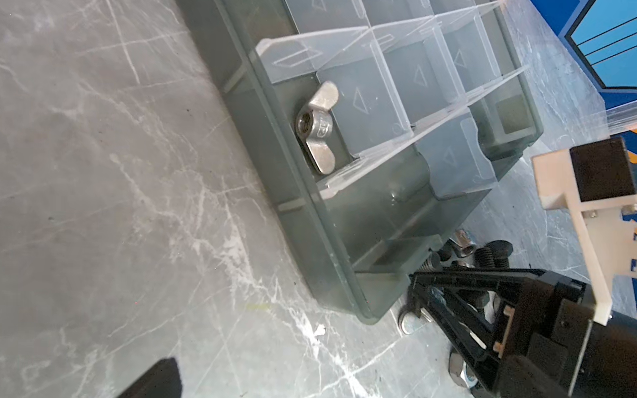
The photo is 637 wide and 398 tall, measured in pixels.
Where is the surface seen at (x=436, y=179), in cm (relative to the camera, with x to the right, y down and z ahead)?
(10.0, -1.6, 27.7)

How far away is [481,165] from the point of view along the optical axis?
0.242m

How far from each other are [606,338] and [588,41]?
0.643 m

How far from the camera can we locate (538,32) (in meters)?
0.518

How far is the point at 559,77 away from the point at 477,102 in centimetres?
32.4

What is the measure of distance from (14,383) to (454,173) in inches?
10.49

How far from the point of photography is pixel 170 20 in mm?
181

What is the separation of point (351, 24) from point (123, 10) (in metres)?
0.116

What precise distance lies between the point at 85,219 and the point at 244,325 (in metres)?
0.085

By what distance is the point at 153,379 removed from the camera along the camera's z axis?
87mm

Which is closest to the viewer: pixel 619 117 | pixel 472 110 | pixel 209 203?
pixel 209 203

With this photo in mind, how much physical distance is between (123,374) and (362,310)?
10.4 cm

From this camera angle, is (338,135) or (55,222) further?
(338,135)

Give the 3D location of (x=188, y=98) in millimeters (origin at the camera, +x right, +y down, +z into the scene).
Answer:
(-67, -49, 180)

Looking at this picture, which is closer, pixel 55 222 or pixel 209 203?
pixel 55 222

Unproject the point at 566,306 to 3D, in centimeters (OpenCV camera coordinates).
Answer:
(12.0, 4.8, 15.6)

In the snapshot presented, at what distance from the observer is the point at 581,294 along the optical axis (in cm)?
16.9

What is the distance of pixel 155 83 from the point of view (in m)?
0.172

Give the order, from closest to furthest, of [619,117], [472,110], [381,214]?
[381,214]
[472,110]
[619,117]

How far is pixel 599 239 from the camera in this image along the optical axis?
0.543 feet

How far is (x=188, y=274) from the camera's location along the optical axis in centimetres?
16.8

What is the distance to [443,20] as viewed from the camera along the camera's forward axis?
9.66 inches
